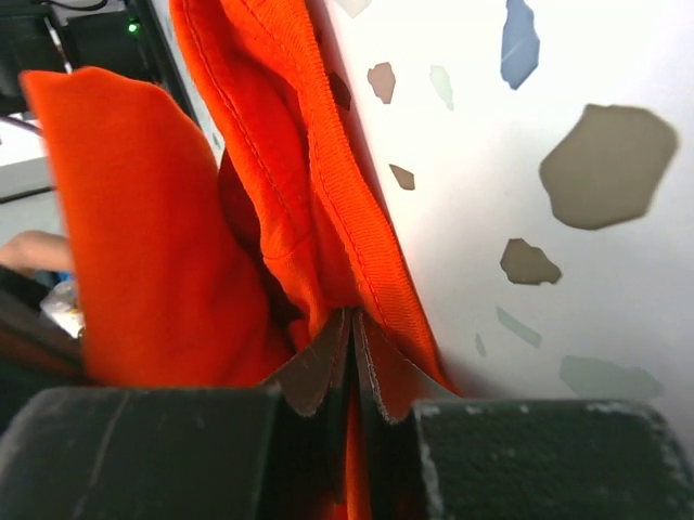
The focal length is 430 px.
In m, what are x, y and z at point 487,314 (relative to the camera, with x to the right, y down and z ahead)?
(0.026, 0.010, 0.085)

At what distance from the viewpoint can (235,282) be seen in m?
0.14

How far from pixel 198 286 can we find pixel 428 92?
86 mm

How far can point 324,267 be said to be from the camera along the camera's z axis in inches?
4.91

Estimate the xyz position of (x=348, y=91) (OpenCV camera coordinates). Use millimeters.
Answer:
(-2, -43, 104)

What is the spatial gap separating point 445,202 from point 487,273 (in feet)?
0.05

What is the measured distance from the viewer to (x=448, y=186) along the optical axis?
3.21 inches

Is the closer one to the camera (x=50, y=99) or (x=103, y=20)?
(x=50, y=99)

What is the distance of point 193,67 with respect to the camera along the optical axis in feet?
0.39

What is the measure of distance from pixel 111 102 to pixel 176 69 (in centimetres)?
29.9

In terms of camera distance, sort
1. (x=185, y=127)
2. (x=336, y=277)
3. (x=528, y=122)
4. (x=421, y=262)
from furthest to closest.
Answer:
1. (x=185, y=127)
2. (x=336, y=277)
3. (x=421, y=262)
4. (x=528, y=122)

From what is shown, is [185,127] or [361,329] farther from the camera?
[185,127]

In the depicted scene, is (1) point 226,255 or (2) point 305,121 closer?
(2) point 305,121

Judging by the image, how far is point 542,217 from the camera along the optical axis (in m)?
0.06

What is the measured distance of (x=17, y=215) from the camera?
2152 millimetres

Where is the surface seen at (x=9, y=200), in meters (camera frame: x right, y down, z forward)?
(-1.770, -0.336, 2.152)

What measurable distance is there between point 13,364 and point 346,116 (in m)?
0.10

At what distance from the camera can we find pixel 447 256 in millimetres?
90

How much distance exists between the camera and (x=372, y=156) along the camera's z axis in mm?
104

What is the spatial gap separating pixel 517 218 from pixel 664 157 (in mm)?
24

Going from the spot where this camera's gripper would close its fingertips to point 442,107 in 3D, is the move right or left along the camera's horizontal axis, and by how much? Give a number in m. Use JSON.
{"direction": "right", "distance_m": 0.017}

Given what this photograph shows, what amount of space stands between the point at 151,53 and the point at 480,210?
1.371 ft

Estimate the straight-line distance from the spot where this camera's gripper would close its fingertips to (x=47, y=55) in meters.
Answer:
0.37

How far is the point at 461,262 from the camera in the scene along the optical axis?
8.7cm

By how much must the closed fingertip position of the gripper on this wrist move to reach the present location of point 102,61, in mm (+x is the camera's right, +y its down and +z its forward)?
(-223, -200, 224)

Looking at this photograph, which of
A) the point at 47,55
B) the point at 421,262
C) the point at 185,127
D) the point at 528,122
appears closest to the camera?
the point at 528,122

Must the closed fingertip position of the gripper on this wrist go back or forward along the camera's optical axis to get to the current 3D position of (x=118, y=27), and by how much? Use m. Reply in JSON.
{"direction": "forward", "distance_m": 0.225}
